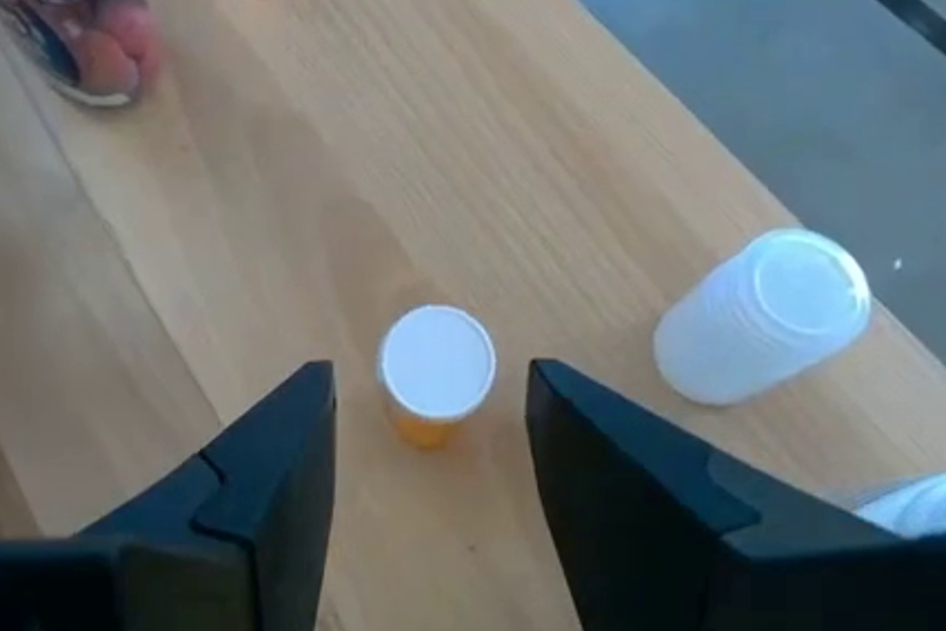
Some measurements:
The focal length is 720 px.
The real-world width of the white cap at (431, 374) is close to 0.026 m.
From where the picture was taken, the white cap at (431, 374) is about 0.164 m away.
